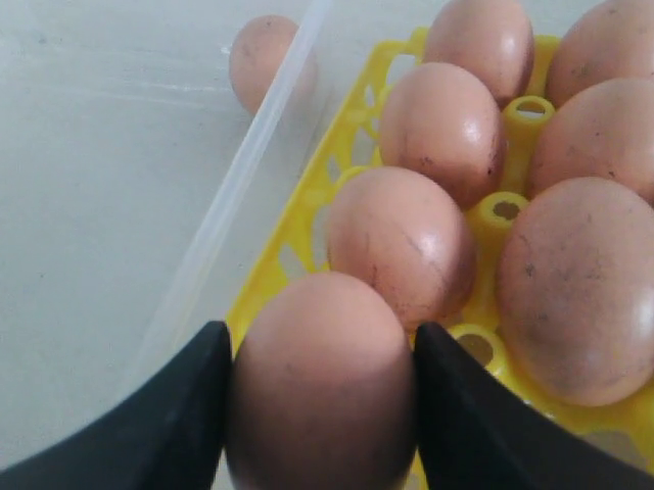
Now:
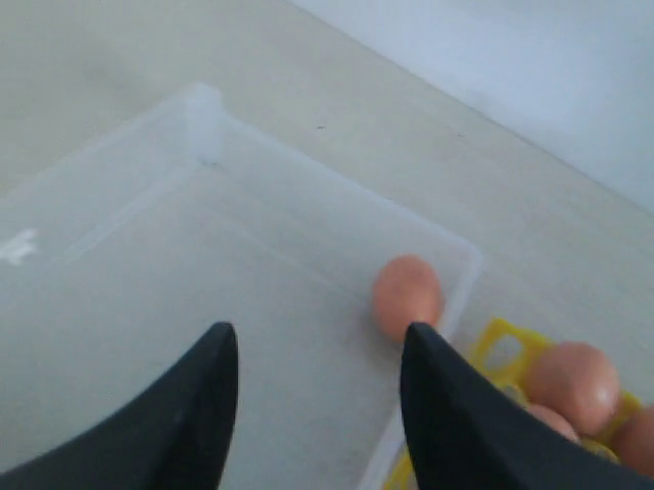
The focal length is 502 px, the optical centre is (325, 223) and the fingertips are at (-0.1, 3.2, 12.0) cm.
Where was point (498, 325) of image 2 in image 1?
[384, 49]
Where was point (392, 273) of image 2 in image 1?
[237, 38]
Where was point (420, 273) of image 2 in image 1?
[269, 23]
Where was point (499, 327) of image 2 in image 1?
[386, 51]
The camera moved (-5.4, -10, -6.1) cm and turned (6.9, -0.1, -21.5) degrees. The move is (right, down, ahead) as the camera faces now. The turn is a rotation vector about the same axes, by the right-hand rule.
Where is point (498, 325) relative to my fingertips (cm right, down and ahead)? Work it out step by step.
In image 1: (384, 49)
Lens distortion: small
Without the rotation = (384, 49) rotated by (-6.9, 0.1, 21.5) degrees = (430, 145)
Parallax in y = 145 - 325 = -180 px
Pixels from centre = 145 - 223 = -78 px
Depth = (focal length * move down - pixels from centre * move ahead) / parallax = (502 * (-10) - (-78) * (-6.1)) / (-180) = (-5020 - 475.8) / (-180) = -5495.8 / (-180) = 30.5 cm
Right of the camera ~ 10.4 cm
Down from the camera ~ 6.1 cm
Offset = (right, down, depth) - fingertips = (10.4, 6.1, 30.5) - (-0.1, 3.2, 12.0) = (10.5, 2.9, 18.5) cm
Is that point where the fingertips would close? no
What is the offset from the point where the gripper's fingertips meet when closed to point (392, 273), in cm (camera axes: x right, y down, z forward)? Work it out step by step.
In image 1: (237, 38)
Lens distortion: small
Without the rotation = (237, 38) rotated by (-6.9, 0.1, 21.5) degrees = (301, 85)
Parallax in y = 85 - 273 = -188 px
Pixels from centre = 85 - 223 = -138 px
Depth = (focal length * move down - pixels from centre * move ahead) / parallax = (502 * (-10) - (-138) * (-6.1)) / (-188) = (-5020 - 841.8) / (-188) = -5861.8 / (-188) = 31.2 cm
Right of the camera = (x - centre x) * depth / focal length = (392 - 325) * 31.2 / 502 = 4.2 cm
Down from the camera = (y - centre y) * depth / focal length = (273 - 223) * 31.2 / 502 = 3.1 cm
Offset = (right, down, depth) - fingertips = (4.2, 3.1, 31.2) - (-0.1, 3.2, 12.0) = (4.3, -0.1, 19.2) cm
Is that point where the fingertips would close? no
